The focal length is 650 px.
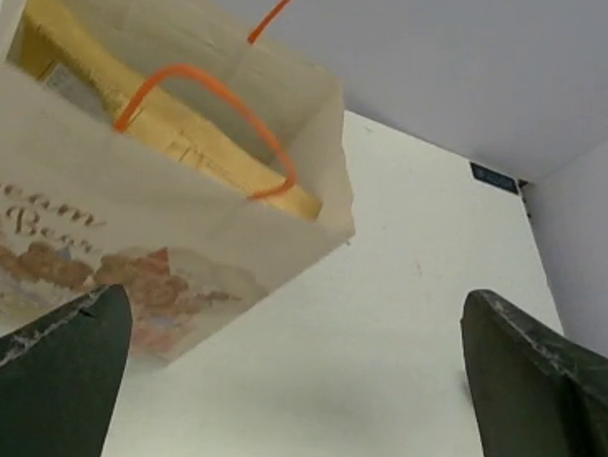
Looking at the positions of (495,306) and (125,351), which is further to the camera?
(125,351)

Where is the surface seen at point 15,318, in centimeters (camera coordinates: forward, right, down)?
(47.7, -21.0, 6.5)

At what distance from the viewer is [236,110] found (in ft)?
1.502

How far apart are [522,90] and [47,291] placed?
2.305 feet

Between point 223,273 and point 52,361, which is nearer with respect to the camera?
point 52,361

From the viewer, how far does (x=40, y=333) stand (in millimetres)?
112

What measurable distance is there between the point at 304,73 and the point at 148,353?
10.14 inches

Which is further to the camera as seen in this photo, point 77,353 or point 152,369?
point 152,369

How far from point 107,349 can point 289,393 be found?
50.3 centimetres

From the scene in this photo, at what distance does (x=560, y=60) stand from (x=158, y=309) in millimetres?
658

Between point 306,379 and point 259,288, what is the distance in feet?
0.784

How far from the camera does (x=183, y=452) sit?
53.6 cm

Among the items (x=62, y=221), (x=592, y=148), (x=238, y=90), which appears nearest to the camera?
(x=62, y=221)

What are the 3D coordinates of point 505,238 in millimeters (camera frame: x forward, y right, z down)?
(972, 303, 15)

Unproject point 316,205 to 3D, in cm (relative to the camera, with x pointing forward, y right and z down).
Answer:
(40.6, 0.8, -1.4)

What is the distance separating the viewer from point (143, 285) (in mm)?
421

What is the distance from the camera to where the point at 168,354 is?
21.17 inches

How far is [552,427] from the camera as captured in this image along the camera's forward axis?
0.299 ft

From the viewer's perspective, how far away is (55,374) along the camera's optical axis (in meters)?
0.110

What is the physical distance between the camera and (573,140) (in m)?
1.008

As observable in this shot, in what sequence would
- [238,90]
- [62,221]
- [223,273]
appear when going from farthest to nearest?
[238,90] > [223,273] > [62,221]

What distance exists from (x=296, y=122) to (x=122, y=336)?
0.324 metres

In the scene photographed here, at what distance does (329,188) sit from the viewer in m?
0.404
